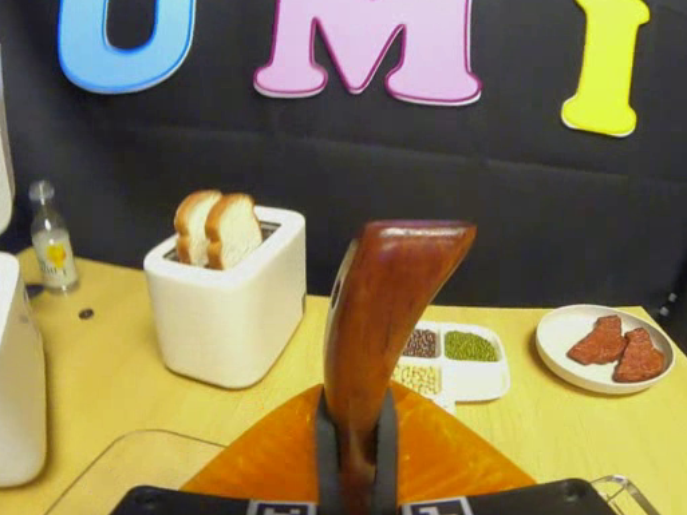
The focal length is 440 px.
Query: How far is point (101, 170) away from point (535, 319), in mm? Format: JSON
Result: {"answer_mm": 776}
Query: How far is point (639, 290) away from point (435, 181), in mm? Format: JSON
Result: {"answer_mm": 540}
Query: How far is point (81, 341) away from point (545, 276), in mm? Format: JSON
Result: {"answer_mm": 769}
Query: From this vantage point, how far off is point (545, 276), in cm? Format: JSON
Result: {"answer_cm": 74.0}
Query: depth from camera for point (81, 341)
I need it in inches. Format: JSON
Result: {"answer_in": 19.2}
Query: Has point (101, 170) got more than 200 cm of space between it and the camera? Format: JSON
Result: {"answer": false}
